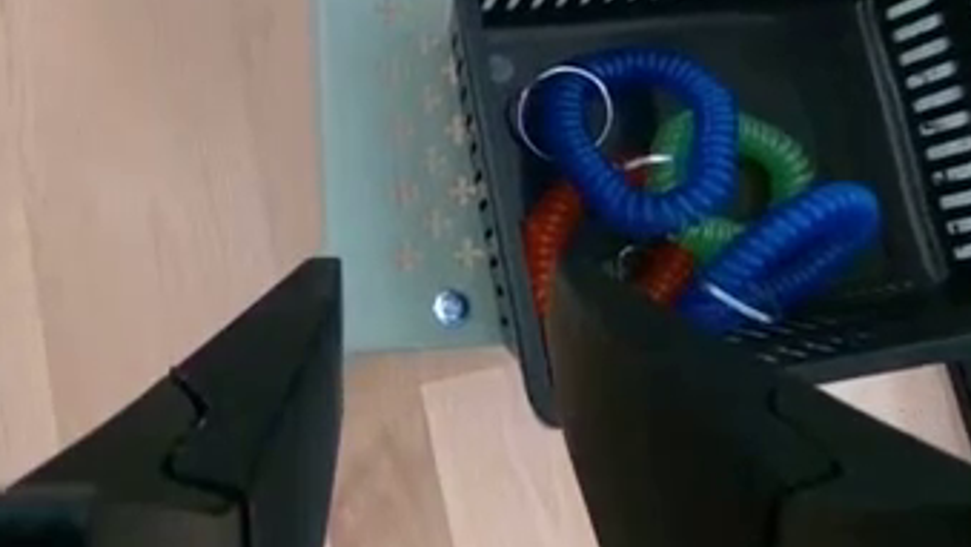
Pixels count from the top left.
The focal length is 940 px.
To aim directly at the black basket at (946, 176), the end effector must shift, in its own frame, down.
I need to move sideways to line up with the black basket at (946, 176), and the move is 5.6 inches right.
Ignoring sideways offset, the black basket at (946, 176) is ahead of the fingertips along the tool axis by 5.2 inches.
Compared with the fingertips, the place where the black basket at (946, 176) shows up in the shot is higher.
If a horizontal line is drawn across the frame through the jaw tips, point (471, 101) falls above it.
